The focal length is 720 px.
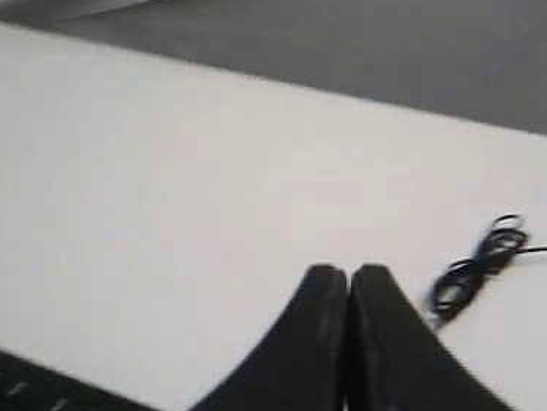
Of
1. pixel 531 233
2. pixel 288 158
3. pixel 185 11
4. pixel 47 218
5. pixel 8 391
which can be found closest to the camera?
pixel 8 391

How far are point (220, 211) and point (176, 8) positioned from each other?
732 millimetres

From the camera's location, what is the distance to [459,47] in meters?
1.04

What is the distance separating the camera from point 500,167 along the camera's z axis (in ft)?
2.01

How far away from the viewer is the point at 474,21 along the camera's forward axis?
1.01 metres

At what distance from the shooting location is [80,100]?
0.74 m

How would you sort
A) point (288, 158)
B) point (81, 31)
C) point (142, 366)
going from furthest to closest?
point (81, 31) > point (288, 158) > point (142, 366)

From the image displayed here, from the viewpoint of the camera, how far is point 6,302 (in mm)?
499

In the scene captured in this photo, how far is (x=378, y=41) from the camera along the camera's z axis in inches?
43.06

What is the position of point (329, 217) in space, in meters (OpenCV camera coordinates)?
(0.044, 0.009, 0.564)

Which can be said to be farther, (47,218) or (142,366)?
(47,218)

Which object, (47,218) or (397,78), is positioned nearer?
(47,218)

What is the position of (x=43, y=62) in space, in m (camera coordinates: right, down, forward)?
(-0.252, -0.159, 0.823)

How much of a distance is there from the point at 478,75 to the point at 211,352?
744mm

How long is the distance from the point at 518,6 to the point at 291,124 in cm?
47.4

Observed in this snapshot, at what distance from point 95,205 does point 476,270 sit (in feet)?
0.98

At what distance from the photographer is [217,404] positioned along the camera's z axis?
0.248ft

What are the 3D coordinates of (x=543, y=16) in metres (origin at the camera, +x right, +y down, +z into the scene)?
(0.372, -0.260, 0.964)

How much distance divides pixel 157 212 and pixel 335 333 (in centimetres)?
49.5

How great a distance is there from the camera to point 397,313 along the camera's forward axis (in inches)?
3.82

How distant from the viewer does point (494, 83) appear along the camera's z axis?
1047 mm

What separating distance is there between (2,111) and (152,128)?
0.504 feet

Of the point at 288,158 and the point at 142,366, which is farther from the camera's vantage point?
the point at 288,158
